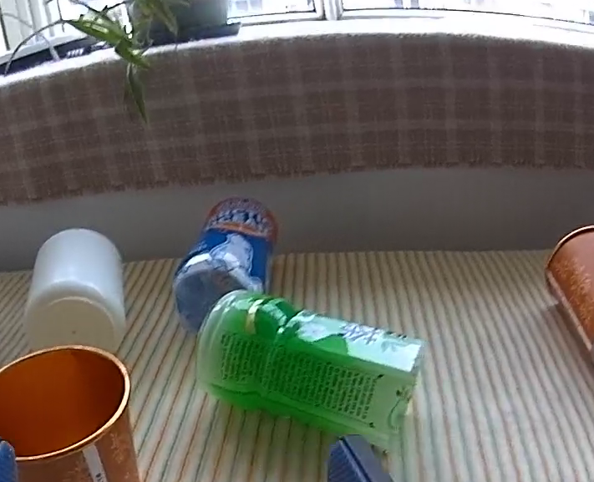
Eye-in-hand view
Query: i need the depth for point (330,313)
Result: 37.4 cm
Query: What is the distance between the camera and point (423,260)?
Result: 44.6 cm
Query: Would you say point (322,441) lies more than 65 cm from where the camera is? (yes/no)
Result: No
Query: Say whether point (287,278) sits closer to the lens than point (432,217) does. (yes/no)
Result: Yes
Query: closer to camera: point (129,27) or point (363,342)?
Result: Point (363,342)
